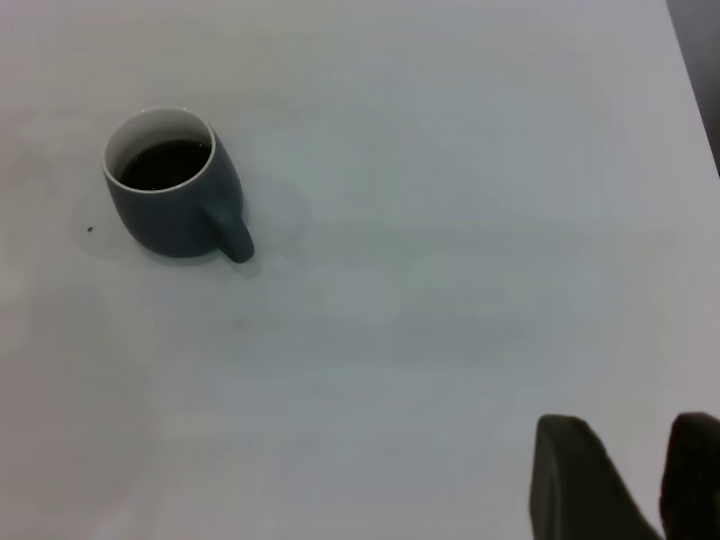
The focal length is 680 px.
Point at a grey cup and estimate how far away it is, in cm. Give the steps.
Pixel: (191, 218)
Edge pixels: (156, 110), (189, 256)
Size in the image = sqrt((189 - 156)^2 + (256 - 110)^2) = 150 px
Real size ≈ 11.3 cm
Depth = focal length * real size / size in the image = 680 * 11.3 / 150 = 51.2 cm
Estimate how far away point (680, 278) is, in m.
0.543
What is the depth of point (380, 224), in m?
0.565
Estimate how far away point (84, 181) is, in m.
0.582
